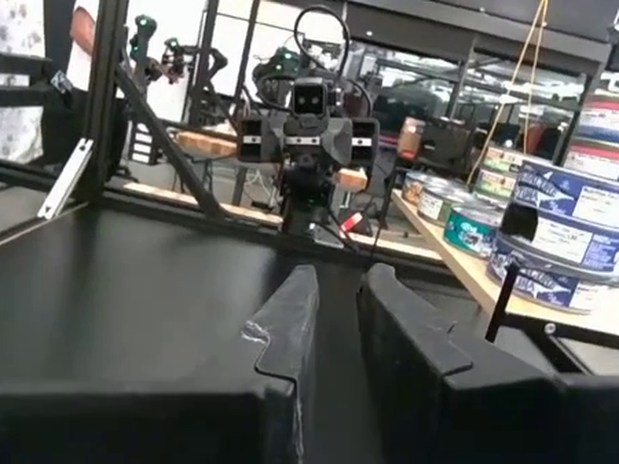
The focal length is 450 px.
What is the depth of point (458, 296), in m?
0.73
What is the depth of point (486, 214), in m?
0.45
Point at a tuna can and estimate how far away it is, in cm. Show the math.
Position in the image: (567, 193)
Edges: (572, 217), (585, 174)
Apparent span = √((585 − 572)² + (217 − 174)²) = 45 px
True span ≈ 3.0 cm
Depth = focal length × true span / apparent span = 450 × 3.0 / 45 = 30.0 cm
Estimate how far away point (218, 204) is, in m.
0.78
